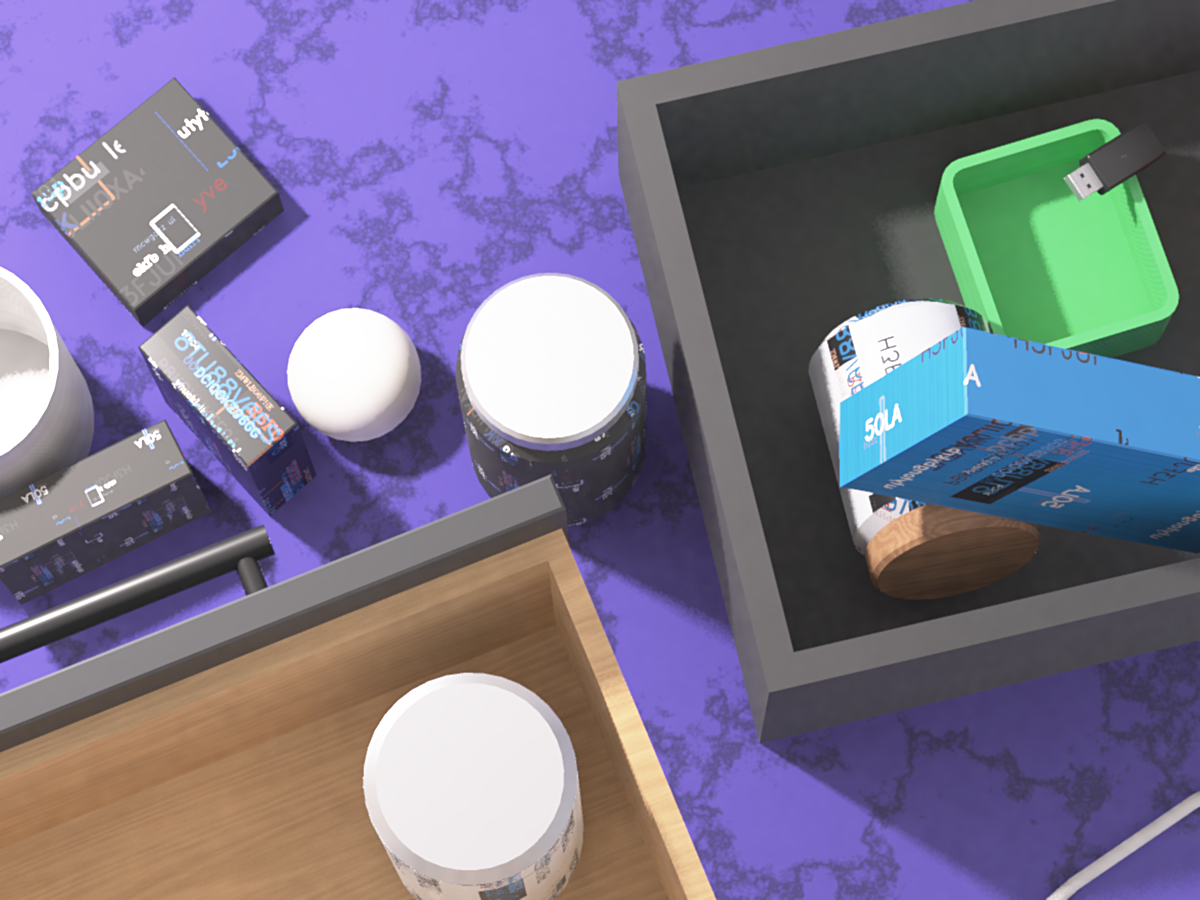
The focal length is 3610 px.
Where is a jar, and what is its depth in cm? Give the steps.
Position in the image: (554, 392)
Edges: (460, 400), (645, 400)
Size in the image = 645 − 460 = 185 px
Actual size ≈ 7.4 cm
Distance = focal length × actual size ÷ size in the image = 3610 × 7.4 ÷ 185 = 144.4 cm
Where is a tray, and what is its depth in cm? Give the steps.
Position in the image: (1055, 247)
Edges: (959, 285), (1151, 218)
Size in the image = √((1151 − 959)² + (285 − 218)²) = 203 px
Actual size ≈ 8.6 cm
Distance = focal length × actual size ÷ size in the image = 3610 × 8.6 ÷ 203 = 152.9 cm
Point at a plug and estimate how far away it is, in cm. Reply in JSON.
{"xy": [1115, 162], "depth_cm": 152.7}
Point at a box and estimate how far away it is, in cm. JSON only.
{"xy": [228, 410], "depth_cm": 147.1}
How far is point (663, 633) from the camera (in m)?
1.538
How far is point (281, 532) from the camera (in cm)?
155.1
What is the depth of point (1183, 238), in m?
1.575
